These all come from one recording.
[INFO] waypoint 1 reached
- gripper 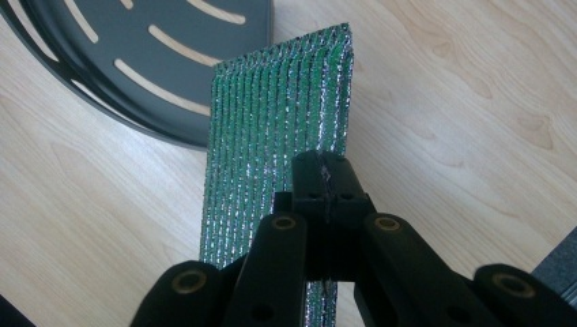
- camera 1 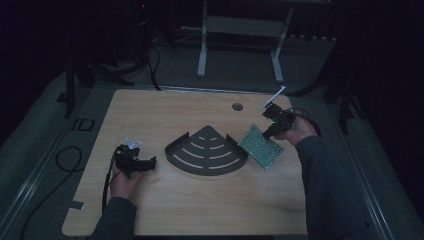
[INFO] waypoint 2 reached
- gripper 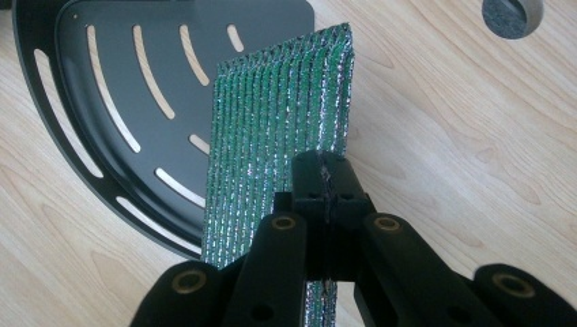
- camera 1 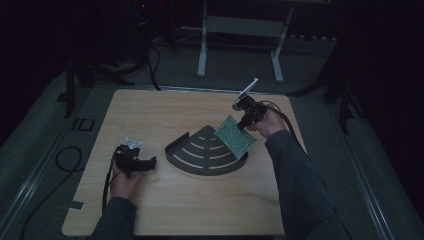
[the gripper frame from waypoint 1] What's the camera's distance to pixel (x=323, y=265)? By my estimate, pixel (x=323, y=265) is 3.2 inches from the camera.
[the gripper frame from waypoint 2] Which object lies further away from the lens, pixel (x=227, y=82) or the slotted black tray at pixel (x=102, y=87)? Of the pair pixel (x=227, y=82) and the slotted black tray at pixel (x=102, y=87), the one farther out is the slotted black tray at pixel (x=102, y=87).
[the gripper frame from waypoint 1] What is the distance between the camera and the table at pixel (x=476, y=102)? The table at pixel (x=476, y=102) is at a depth of 9.7 inches.
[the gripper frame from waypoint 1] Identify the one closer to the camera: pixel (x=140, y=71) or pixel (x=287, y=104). Between pixel (x=287, y=104) and pixel (x=140, y=71), the nearer to the camera turns out to be pixel (x=287, y=104).
